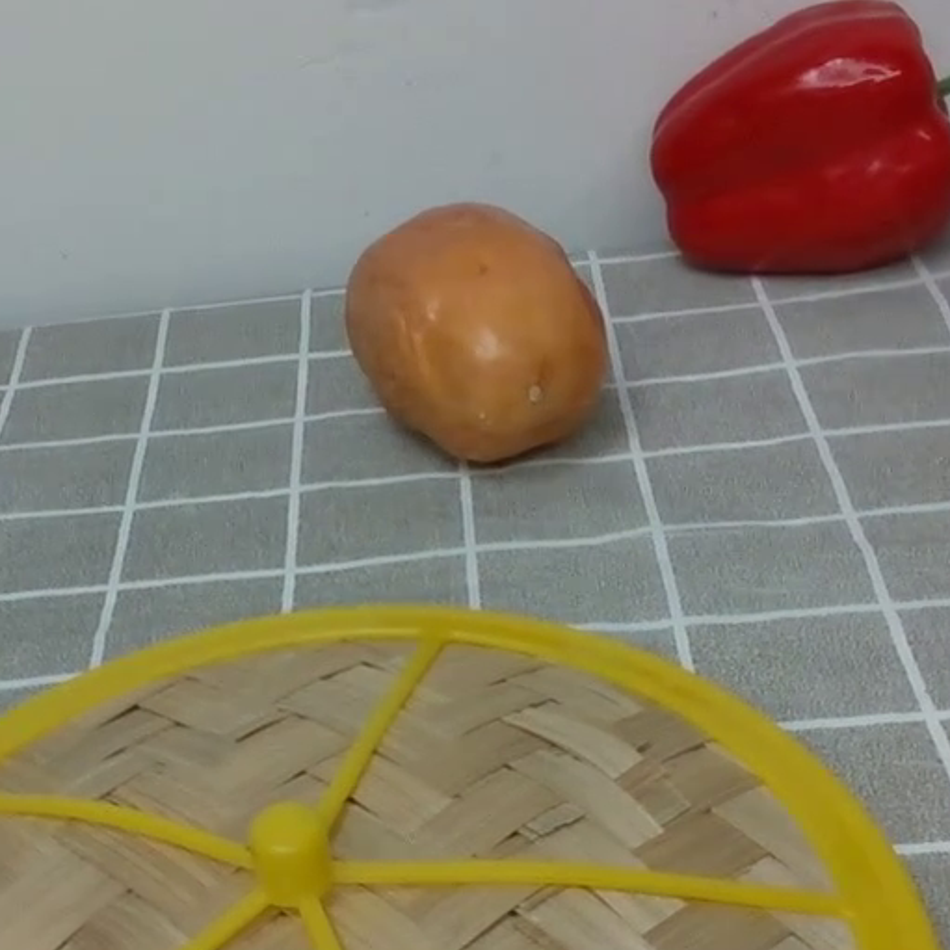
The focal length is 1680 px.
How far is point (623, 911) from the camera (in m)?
0.30
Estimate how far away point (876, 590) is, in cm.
39.1
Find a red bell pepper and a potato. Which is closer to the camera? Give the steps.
Red bell pepper: at (805, 138), depth ≈ 48.1 cm
Potato: at (475, 318), depth ≈ 42.5 cm
Comparison: 42.5 < 48.1
Closer: potato
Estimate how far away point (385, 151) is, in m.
0.54
